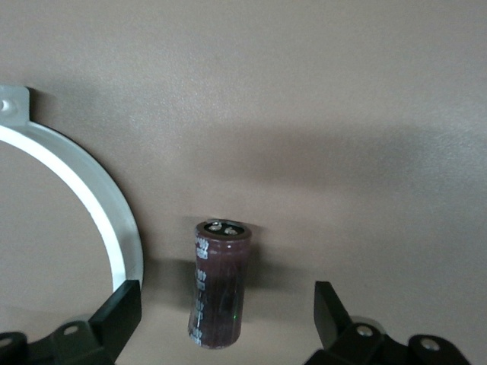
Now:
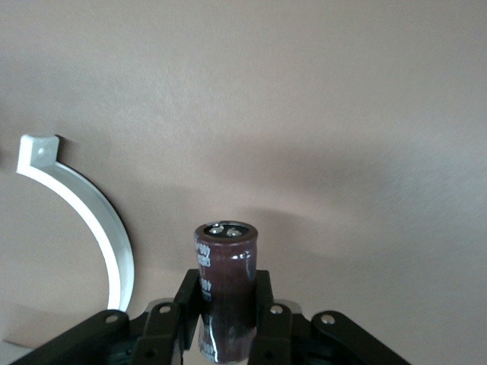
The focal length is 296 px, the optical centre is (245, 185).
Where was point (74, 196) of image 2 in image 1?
[53, 158]
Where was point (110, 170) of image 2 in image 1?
[100, 127]
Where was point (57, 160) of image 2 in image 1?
[31, 119]
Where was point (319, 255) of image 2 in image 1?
[376, 211]
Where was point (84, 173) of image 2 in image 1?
[68, 134]
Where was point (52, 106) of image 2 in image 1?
[16, 50]
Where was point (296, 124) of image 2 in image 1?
[335, 38]
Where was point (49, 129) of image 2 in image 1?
[17, 81]
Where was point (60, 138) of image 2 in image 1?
[31, 90]
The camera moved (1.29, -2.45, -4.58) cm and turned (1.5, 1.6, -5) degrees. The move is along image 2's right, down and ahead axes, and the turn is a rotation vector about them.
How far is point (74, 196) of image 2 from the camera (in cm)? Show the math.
Same point in image 1: (53, 158)
Lens distortion: small
With the camera's turn undone = (53, 158) rotated by (-1.5, -1.6, 5) degrees = (44, 148)
Shift in y = 148 − 196 = -48 px
Pixels from centre = 148 − 185 = -37 px
Depth = (focal length × move down − pixels from centre × move ahead) ÷ shift = (296 × (-2.45) − (-37) × (-4.58)) ÷ (-48) = (-725.2 − 169.46) ÷ (-48) = -894.66 ÷ (-48) = 18.6 cm
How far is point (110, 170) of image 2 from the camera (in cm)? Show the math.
Same point in image 1: (100, 127)
Lens distortion: small
With the camera's turn undone = (100, 127) rotated by (-1.5, -1.6, 5) degrees = (96, 121)
Shift in y = 121 − 170 = -49 px
Pixels from centre = 121 − 185 = -64 px
Depth = (focal length × move down − pixels from centre × move ahead) ÷ shift = (296 × (-2.45) − (-64) × (-4.58)) ÷ (-49) = (-725.2 − 293.12) ÷ (-49) = -1018.32 ÷ (-49) = 20.8 cm
